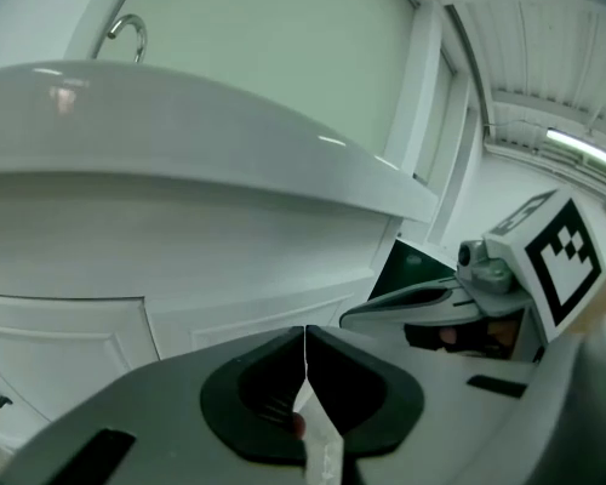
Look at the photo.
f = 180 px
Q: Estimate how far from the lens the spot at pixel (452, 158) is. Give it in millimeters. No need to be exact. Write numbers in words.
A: one thousand four hundred six millimetres
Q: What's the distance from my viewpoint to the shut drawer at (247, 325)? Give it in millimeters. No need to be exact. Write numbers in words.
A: one hundred sixty-eight millimetres
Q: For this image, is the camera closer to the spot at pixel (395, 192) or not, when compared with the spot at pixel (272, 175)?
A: nope
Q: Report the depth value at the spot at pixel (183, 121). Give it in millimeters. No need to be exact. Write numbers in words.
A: sixty-one millimetres
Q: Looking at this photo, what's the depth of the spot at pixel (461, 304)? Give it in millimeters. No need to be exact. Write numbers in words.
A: ninety-six millimetres
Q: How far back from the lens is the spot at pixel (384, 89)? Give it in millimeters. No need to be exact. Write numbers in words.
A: eight hundred forty-four millimetres
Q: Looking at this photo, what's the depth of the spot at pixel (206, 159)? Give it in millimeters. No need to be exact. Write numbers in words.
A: seventy-four millimetres
